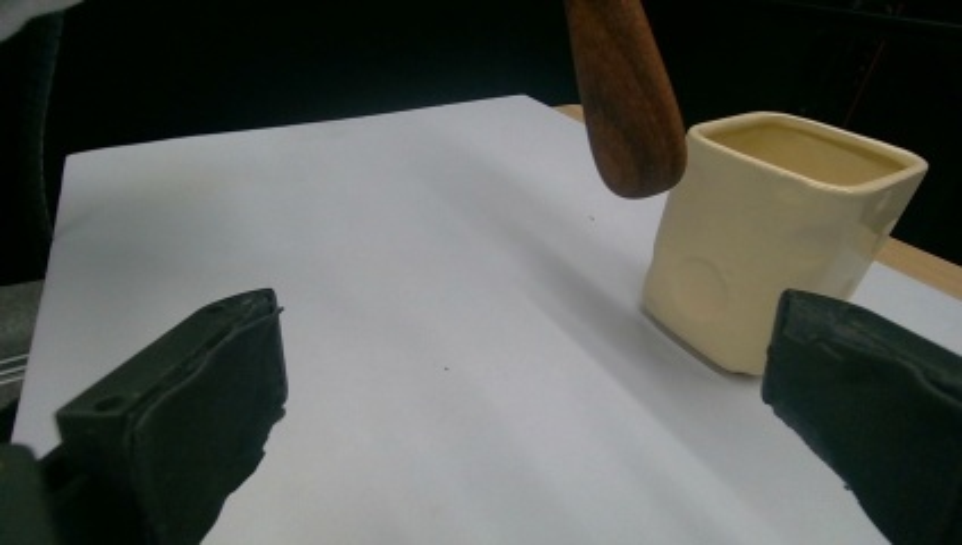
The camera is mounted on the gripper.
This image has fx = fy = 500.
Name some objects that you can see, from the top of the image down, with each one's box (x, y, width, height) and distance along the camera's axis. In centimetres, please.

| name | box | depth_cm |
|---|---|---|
| brown wooden handle | [565, 0, 120, 198] | 17.6 |
| cream ceramic cup | [642, 114, 286, 261] | 20.5 |

